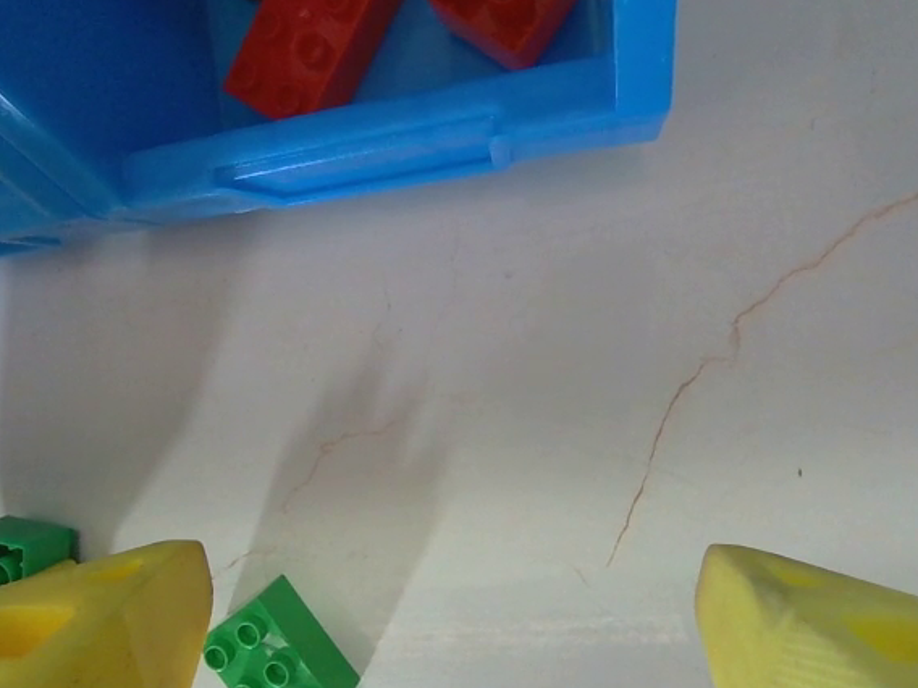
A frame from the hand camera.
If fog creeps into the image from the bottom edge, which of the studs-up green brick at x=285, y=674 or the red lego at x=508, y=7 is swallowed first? the studs-up green brick
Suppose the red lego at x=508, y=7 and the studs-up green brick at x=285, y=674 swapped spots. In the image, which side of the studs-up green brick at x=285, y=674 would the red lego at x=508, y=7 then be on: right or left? left
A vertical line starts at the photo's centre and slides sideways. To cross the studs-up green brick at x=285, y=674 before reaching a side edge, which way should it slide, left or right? left
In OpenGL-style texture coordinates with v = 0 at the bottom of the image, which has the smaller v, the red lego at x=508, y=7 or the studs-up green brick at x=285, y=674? the studs-up green brick
